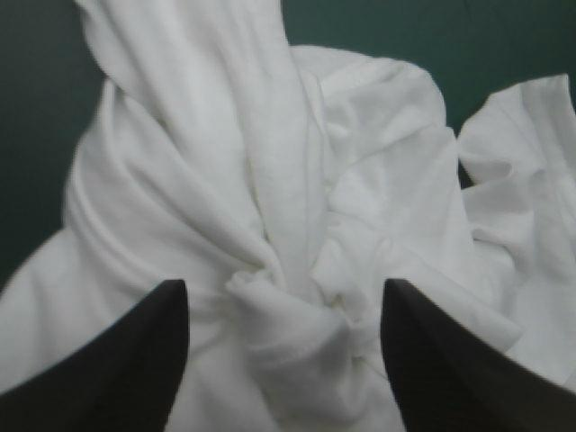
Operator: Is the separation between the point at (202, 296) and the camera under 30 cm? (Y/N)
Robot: Y
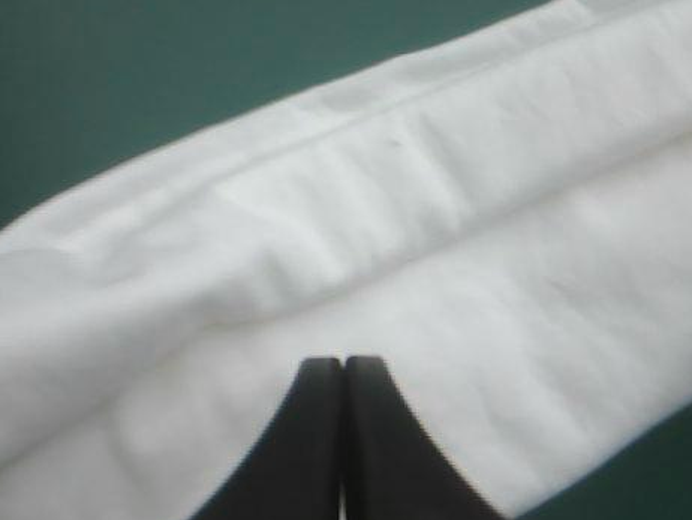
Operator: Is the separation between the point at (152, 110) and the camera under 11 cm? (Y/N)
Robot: N
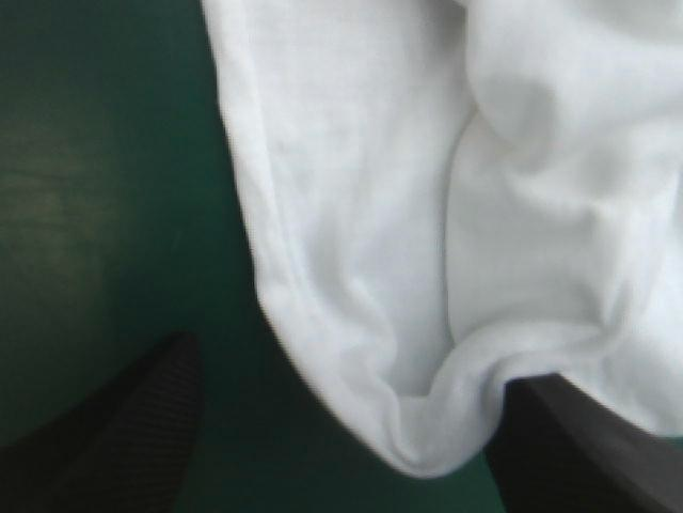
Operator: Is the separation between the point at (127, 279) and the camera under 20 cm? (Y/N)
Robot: Y
